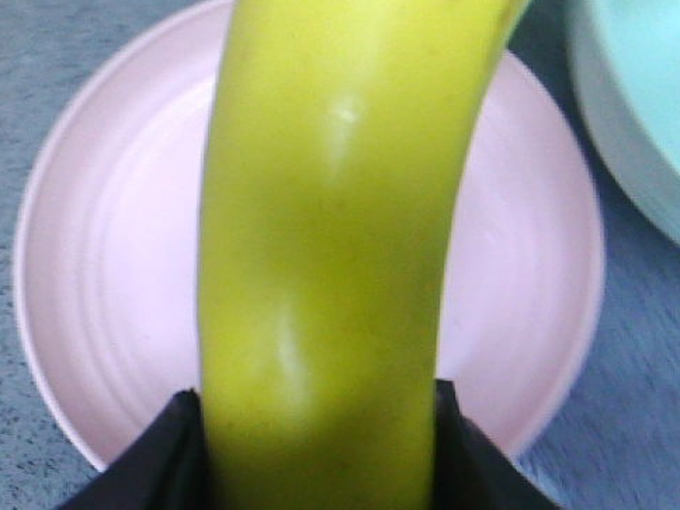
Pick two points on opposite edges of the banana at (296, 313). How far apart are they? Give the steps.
True size ≈ 3.7 cm
Edge pixels: (199, 297), (436, 338)
Size in pixels = √((436 - 199)² + (338 - 297)²) = 241 px
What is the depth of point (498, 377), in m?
0.237
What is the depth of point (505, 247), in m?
0.250
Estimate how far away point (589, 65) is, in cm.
18.2
